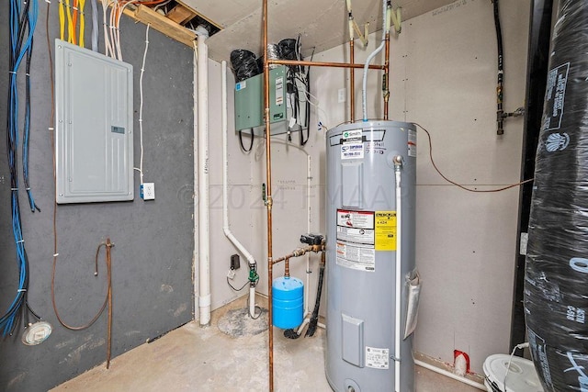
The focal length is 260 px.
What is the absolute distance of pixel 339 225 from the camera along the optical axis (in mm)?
1381

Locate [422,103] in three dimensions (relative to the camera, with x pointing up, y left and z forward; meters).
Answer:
(0.61, -0.84, 1.67)

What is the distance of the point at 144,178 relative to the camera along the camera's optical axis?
183 cm

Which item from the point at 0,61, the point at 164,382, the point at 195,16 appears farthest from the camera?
the point at 195,16

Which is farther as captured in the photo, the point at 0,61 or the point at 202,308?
the point at 202,308

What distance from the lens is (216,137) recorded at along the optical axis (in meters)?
2.30

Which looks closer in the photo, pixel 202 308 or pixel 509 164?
pixel 509 164

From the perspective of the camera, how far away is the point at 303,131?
7.31ft

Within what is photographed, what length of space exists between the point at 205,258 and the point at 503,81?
234 cm

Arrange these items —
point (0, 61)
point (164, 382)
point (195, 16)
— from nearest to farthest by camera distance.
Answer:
point (0, 61)
point (164, 382)
point (195, 16)

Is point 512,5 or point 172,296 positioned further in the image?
point 172,296

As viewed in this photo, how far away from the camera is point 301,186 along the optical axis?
7.47ft

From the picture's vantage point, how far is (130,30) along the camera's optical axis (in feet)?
5.66

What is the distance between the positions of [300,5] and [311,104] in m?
0.71

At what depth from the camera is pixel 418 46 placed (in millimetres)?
1676

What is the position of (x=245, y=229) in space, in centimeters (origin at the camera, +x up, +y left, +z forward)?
(-34, 49, 262)

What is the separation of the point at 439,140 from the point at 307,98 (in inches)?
42.7

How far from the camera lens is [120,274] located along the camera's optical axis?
1.74m

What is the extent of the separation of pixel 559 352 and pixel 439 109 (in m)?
1.35

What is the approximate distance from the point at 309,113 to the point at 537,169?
1626mm

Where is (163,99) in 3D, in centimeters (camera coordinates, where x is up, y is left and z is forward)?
(73, 98, 193)

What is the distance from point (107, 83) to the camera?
156 centimetres

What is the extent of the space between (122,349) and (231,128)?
1.92m
